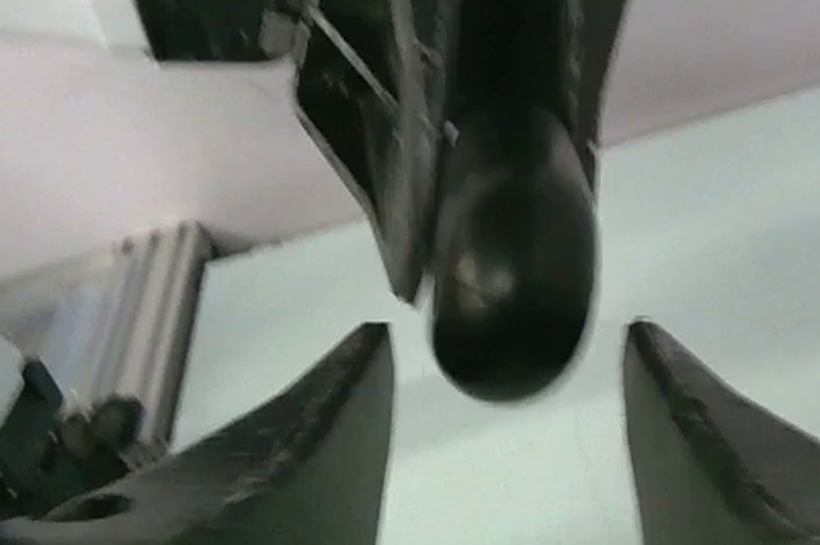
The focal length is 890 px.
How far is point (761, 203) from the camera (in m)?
0.669
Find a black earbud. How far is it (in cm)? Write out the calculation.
Position in the image: (513, 242)
Edge pixels: (433, 255), (595, 255)
Size in the image = 595 - 433 = 162 px
Real size ≈ 2.3 cm
Depth = focal length * real size / size in the image = 890 * 2.3 / 162 = 12.6 cm
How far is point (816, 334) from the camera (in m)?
0.573
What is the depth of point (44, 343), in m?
0.789
